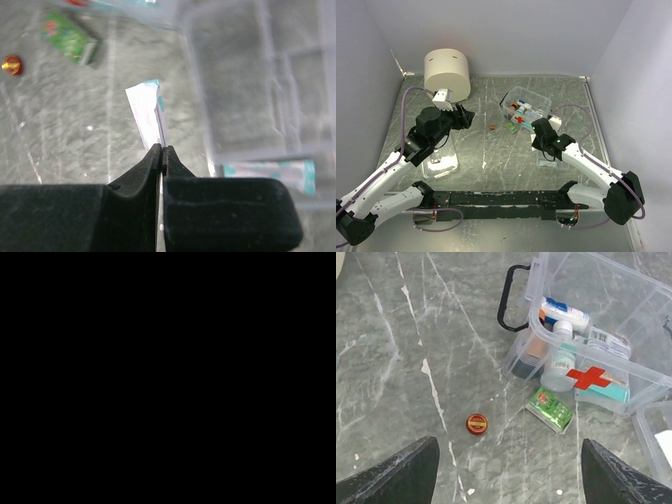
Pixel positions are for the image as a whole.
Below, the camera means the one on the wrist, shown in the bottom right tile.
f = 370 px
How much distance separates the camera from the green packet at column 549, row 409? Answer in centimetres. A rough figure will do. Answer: Maybe 47 cm.
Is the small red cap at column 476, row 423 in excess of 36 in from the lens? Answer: nope
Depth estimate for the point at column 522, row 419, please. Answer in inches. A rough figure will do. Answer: Depth: 19 in.
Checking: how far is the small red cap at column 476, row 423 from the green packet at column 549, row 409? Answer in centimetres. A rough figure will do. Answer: The distance is about 10 cm.
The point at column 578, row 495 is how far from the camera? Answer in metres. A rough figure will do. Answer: The depth is 0.45 m.
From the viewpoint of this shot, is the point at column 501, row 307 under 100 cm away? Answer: yep
